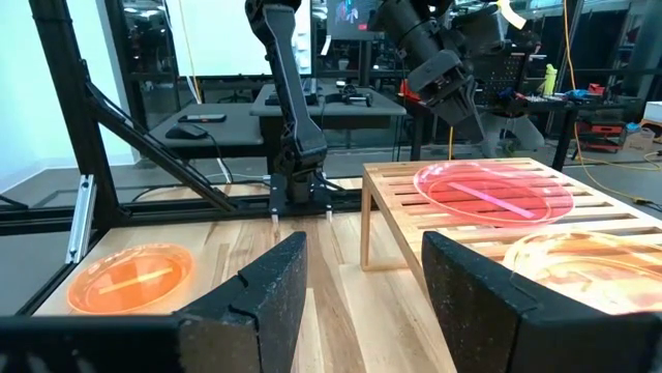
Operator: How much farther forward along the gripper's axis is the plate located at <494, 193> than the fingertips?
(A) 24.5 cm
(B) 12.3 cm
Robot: (A)
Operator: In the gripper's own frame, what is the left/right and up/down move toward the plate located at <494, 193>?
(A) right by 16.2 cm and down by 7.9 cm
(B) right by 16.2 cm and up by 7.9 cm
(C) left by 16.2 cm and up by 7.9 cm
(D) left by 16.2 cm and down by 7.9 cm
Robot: (A)
